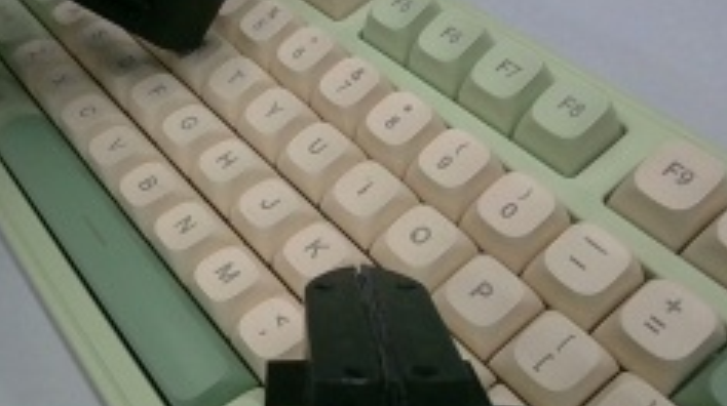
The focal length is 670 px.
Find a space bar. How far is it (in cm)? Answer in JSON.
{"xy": [186, 355], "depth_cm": 14.7}
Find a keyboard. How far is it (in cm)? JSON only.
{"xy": [694, 296], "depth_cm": 12.6}
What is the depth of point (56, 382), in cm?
18.1
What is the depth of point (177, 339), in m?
0.15
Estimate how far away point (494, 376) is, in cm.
13.3
